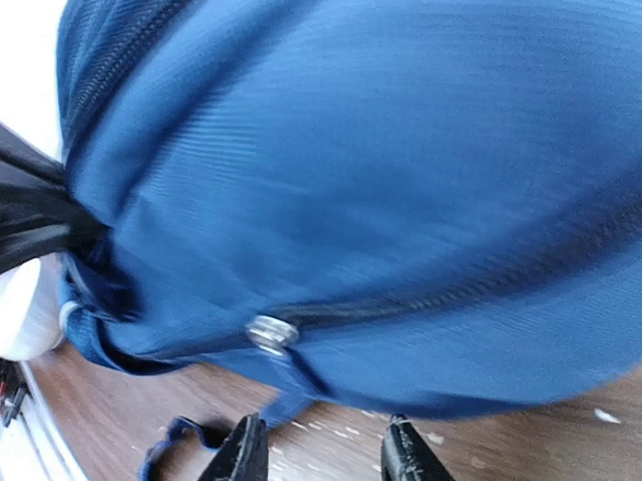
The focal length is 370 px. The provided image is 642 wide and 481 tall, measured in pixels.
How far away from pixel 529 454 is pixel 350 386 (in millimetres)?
87

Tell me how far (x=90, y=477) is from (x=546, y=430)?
312 mm

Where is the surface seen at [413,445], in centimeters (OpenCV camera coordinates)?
(2.1, 4.6, 7.3)

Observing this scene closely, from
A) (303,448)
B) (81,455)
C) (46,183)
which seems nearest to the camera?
(46,183)

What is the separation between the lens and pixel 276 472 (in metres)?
0.16

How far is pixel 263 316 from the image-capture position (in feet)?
0.34

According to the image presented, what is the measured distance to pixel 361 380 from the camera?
0.11m

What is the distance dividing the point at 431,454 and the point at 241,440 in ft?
0.14

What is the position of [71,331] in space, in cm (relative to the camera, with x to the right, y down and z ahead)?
(-14.9, 5.6, 18.3)

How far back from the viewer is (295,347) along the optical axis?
0.353ft

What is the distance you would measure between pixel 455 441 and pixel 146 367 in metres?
0.16

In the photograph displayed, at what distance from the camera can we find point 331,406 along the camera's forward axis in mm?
173

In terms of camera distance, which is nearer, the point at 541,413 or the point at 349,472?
the point at 541,413

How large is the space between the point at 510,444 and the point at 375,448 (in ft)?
0.20

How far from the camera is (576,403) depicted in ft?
0.39

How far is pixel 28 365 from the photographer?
0.35m

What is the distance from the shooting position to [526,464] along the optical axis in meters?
0.12

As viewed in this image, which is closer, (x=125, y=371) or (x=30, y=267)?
(x=125, y=371)

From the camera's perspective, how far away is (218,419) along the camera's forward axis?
19.7 cm

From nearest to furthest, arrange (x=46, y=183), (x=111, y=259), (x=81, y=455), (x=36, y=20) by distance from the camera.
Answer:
(x=46, y=183) < (x=111, y=259) < (x=81, y=455) < (x=36, y=20)

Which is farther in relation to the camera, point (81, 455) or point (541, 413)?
point (81, 455)

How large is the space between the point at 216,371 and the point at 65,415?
0.20 metres

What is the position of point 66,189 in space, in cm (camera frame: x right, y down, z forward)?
(-9.8, -1.9, 11.8)
